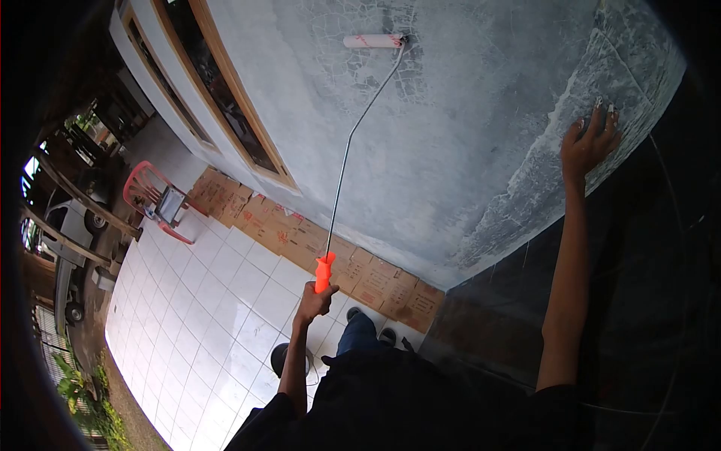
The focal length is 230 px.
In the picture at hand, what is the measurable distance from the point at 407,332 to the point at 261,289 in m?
1.115

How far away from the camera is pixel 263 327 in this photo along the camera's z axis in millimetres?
1491

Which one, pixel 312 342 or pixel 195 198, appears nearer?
pixel 312 342

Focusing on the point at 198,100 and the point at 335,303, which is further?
the point at 335,303

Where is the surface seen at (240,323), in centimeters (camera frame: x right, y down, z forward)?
(-102.7, 72.3, 147.6)

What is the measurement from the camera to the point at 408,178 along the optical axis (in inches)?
26.40

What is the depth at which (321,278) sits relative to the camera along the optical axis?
0.477 metres

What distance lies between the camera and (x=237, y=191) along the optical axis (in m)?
1.886

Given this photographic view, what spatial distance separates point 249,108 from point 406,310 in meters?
1.469

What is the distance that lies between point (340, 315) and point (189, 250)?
1595mm

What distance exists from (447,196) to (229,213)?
1925 millimetres

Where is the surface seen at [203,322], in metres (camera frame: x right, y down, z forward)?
(-1.449, 0.786, 1.457)

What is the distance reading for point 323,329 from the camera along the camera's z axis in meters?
1.453

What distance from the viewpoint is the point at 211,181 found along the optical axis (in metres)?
1.971

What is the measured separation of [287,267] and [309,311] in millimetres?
1281

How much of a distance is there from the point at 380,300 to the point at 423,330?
14.28 inches

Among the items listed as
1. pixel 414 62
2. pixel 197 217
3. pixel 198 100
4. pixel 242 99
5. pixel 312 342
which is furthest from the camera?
pixel 197 217

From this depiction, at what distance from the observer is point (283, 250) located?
169.6cm

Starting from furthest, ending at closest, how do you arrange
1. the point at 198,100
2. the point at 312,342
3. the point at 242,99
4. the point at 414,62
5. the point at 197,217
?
the point at 197,217
the point at 312,342
the point at 198,100
the point at 242,99
the point at 414,62

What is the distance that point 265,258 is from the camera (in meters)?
1.686

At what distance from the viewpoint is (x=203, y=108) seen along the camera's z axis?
87.5 cm

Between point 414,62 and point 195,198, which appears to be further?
point 195,198

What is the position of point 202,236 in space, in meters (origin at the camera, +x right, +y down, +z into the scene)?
(-1.589, 0.054, 1.729)
